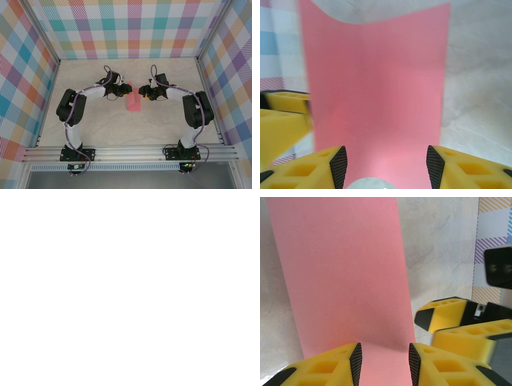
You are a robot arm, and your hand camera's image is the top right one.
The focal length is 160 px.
The left/right displacement of the paper at pixel (x=378, y=79) relative to the tool tip is 8 mm left.
The forward offset of the paper at pixel (x=378, y=79) from the gripper's fingertips along the gripper's pointing direction is 99 mm.
